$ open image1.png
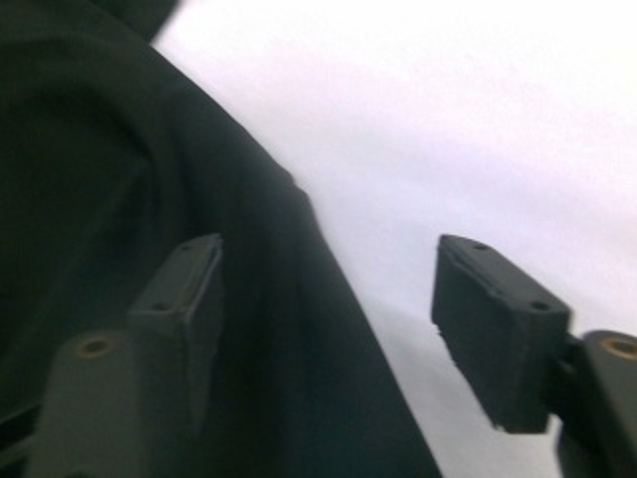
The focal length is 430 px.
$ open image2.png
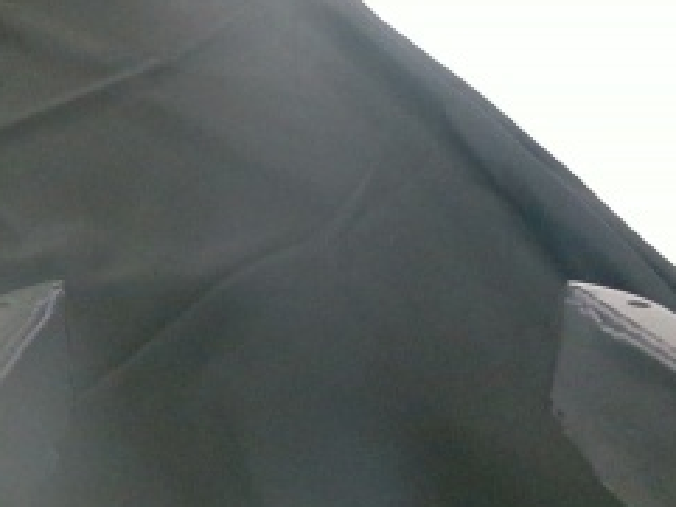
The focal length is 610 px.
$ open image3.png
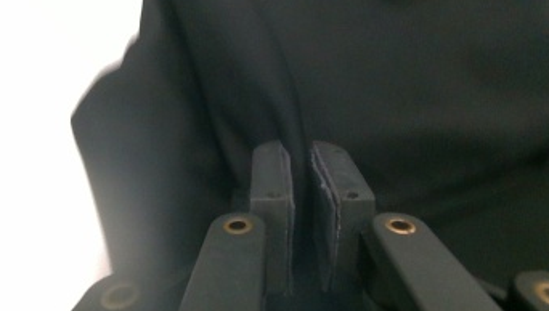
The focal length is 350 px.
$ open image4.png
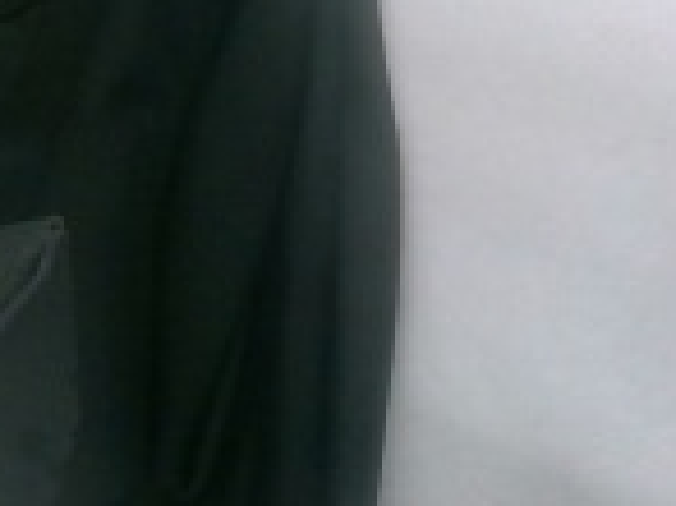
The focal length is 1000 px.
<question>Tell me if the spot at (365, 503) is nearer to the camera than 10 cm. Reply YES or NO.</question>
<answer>NO</answer>
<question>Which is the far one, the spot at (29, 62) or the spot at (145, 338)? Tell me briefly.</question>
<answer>The spot at (29, 62), I'd say.</answer>
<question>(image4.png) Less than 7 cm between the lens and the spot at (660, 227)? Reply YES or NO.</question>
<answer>NO</answer>
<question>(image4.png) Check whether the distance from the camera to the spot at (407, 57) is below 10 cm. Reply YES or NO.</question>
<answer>NO</answer>
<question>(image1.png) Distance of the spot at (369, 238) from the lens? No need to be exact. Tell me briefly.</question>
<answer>Around 15 cm.</answer>
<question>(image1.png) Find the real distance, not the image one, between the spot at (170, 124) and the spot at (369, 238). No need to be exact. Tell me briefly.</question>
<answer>I get 9 cm.</answer>
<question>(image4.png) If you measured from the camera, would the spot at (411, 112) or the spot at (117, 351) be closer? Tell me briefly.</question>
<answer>The spot at (117, 351) is in front.</answer>
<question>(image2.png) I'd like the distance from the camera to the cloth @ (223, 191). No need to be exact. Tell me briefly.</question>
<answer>It's about 18 cm away.</answer>
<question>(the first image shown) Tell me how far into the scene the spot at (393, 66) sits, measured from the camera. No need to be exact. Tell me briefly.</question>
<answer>Roughly 18 cm.</answer>
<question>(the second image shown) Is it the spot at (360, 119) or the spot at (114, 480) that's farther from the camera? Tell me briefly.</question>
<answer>It's the spot at (360, 119).</answer>
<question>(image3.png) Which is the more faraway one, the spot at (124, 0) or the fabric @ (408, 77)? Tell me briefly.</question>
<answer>The spot at (124, 0) is more distant.</answer>
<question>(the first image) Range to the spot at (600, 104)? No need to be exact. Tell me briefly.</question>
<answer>Looks like 17 cm.</answer>
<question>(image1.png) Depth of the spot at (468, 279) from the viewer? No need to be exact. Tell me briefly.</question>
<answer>Estimated at 9 cm.</answer>
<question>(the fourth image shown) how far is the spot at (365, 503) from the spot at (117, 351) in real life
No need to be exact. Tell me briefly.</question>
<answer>I'd say 4 cm.</answer>
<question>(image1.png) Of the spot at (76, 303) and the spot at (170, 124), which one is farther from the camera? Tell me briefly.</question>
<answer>Looks like the spot at (170, 124).</answer>
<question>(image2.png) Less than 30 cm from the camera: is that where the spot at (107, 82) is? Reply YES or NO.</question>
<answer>YES</answer>
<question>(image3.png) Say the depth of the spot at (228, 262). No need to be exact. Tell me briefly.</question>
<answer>It's 6 cm away.</answer>
